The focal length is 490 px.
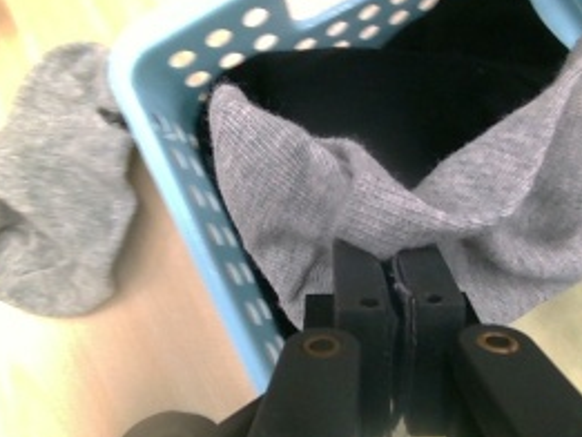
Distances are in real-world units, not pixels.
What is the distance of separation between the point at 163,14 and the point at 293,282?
10.3 cm

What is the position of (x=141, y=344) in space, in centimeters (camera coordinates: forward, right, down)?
(24.1, -7.2, 6.2)

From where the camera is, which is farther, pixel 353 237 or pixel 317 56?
pixel 317 56

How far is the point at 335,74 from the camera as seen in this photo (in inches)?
8.74

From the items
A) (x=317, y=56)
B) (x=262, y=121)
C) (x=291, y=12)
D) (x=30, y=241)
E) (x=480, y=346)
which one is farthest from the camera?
(x=30, y=241)

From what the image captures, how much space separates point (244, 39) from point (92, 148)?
8.8cm

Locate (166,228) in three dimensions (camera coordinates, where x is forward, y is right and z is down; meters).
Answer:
(0.245, -0.061, 0.005)

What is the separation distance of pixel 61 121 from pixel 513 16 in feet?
0.712

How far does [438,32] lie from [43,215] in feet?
0.644

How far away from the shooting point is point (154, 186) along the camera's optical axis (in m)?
0.249

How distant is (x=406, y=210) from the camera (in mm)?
94

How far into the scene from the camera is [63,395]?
0.801ft

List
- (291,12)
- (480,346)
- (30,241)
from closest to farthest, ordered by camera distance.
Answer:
(480,346) → (291,12) → (30,241)

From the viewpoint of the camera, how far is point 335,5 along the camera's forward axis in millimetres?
194

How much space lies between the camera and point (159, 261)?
0.244 metres

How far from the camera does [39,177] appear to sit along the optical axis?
22.8 cm

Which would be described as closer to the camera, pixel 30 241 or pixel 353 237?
pixel 353 237

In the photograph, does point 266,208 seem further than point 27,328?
No

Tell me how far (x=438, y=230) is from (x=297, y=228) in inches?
1.30

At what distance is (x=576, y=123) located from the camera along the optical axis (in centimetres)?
9.7

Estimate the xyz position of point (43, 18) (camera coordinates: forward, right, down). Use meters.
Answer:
(0.270, -0.129, -0.104)

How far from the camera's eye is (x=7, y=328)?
25.2 cm

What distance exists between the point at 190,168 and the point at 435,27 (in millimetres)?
129
